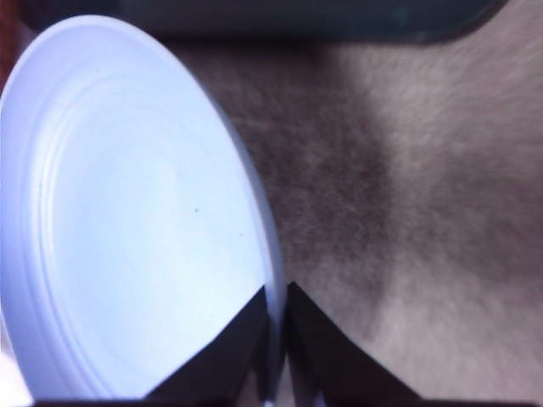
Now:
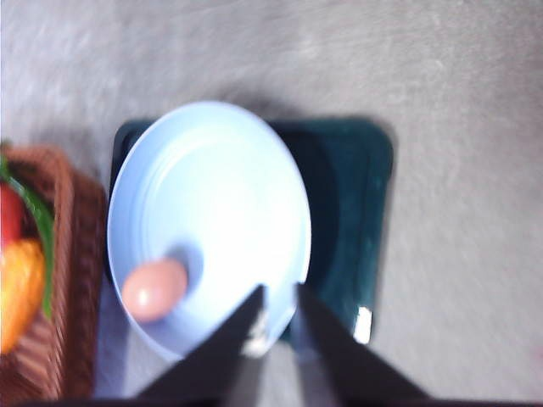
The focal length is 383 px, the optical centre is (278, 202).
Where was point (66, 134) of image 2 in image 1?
out of view
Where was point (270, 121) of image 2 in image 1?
out of view
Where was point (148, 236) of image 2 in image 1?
out of view
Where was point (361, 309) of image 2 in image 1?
out of view
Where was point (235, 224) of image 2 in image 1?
out of view
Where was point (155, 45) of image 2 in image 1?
out of view
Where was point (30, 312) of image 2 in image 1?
out of view
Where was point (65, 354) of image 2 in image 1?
out of view
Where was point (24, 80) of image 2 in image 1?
out of view
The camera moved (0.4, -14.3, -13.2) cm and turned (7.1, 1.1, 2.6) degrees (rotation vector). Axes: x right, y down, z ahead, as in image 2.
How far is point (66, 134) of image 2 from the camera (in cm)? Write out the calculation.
Same point in image 1: out of view, so can't triangulate
Estimated depth: about 41.9 cm
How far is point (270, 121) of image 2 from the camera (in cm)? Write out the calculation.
Same point in image 1: out of view, so can't triangulate
Estimated depth: about 28.6 cm
